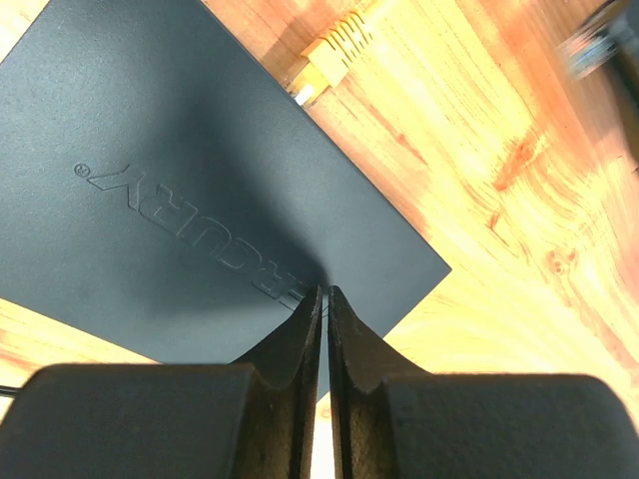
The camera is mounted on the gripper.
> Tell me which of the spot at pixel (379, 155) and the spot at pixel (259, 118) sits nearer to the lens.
the spot at pixel (259, 118)
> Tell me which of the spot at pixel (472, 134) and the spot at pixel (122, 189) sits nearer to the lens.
the spot at pixel (122, 189)
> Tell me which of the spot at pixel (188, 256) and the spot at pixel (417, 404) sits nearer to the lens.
the spot at pixel (417, 404)
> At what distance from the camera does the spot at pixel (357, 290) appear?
0.155 m
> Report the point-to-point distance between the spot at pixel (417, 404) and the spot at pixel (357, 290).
0.124 m
